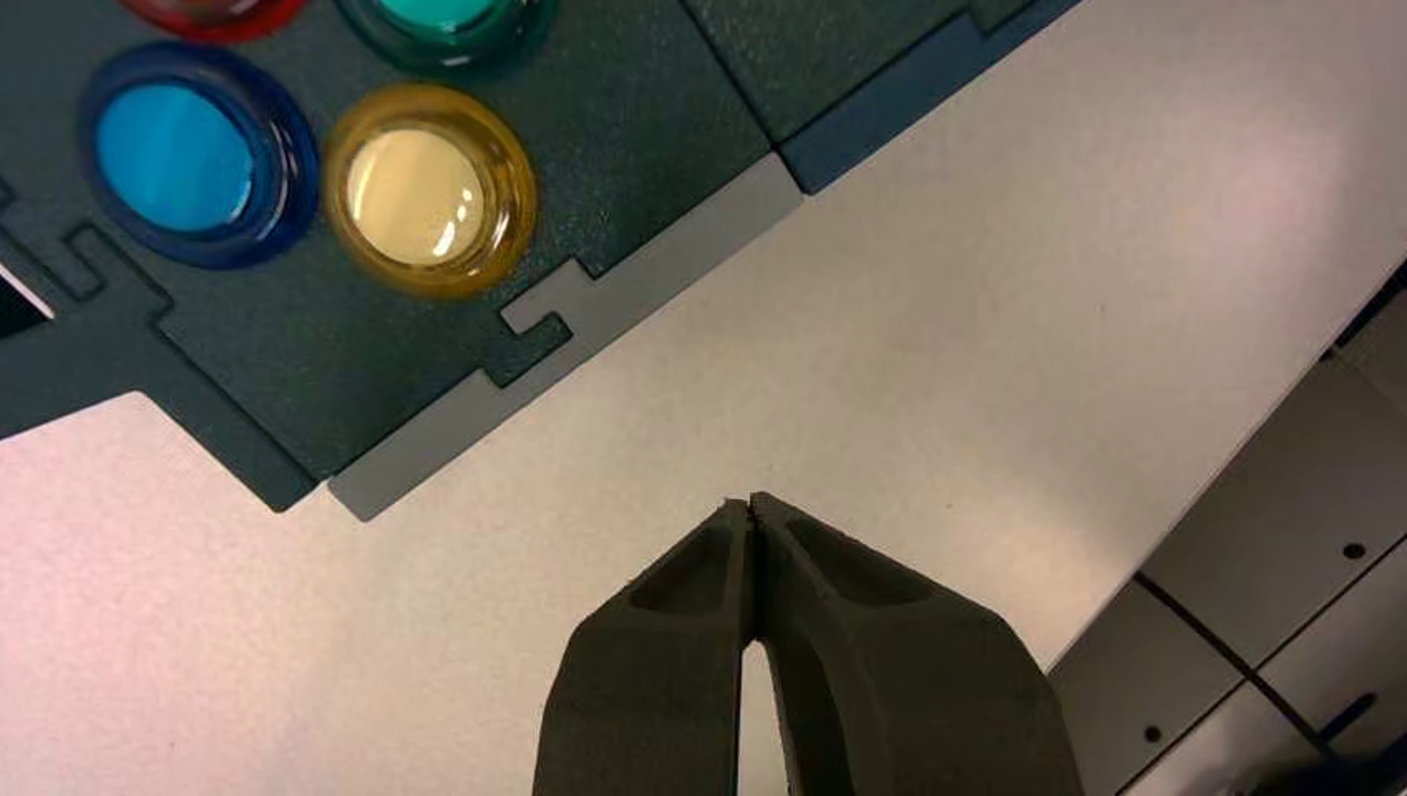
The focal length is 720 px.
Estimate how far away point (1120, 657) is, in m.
0.38
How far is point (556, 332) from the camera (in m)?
0.12
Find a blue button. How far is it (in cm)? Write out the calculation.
Pixel: (173, 148)
Opposite edges: (128, 206), (221, 113)
Apparent size = √((221 - 128)² + (206 - 113)²) = 132 px
Physical size ≈ 1.9 cm
Distance from the camera = focal length · physical size / apparent size = 720 · 1.9 / 132 = 10.4 cm
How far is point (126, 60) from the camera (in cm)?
10.2
